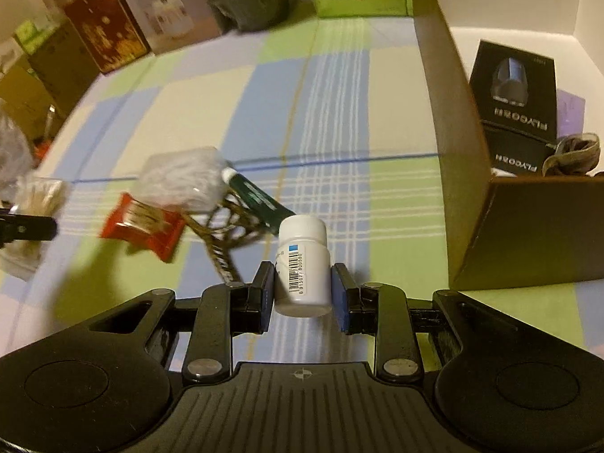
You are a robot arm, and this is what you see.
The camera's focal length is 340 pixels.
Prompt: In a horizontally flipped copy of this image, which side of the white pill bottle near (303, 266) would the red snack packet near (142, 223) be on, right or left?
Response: right

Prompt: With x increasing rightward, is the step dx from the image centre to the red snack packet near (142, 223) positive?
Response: no

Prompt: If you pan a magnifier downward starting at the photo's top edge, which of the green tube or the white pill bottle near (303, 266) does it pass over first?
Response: the green tube

